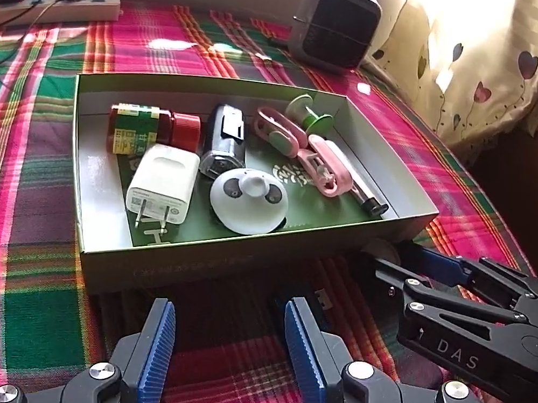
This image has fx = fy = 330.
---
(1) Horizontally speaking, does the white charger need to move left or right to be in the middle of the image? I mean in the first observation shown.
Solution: right
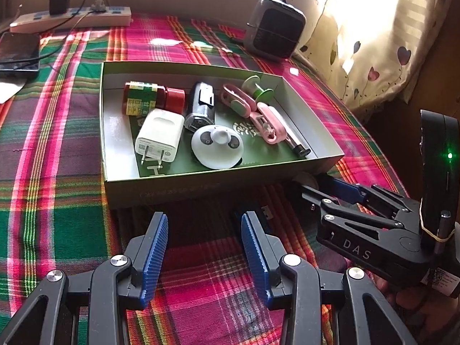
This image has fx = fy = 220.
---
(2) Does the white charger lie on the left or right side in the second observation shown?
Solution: left
